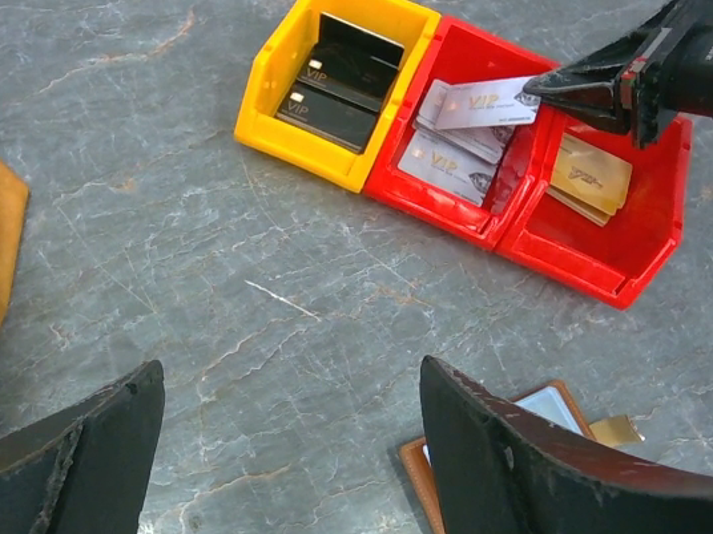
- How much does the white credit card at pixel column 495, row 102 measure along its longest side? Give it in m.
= 0.087
